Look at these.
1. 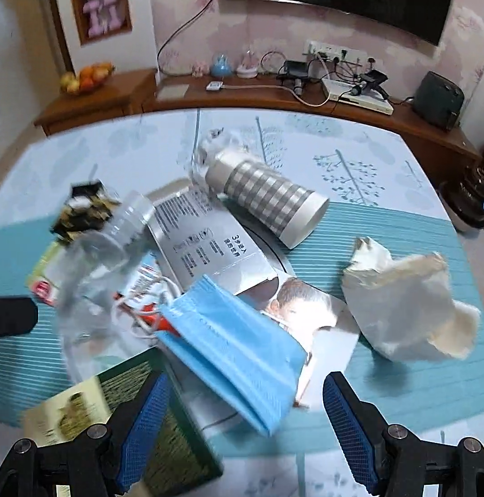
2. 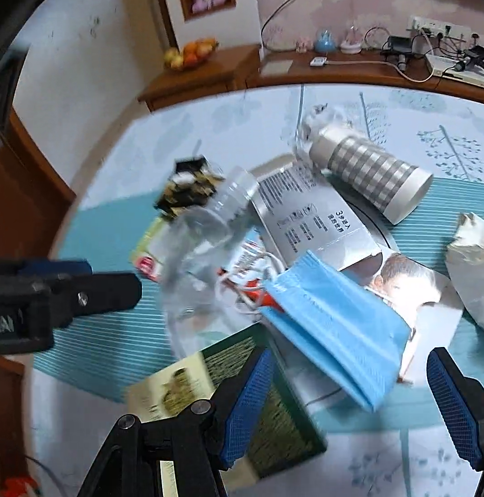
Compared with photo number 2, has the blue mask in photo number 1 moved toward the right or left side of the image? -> left
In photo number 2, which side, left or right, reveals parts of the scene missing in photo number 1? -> left
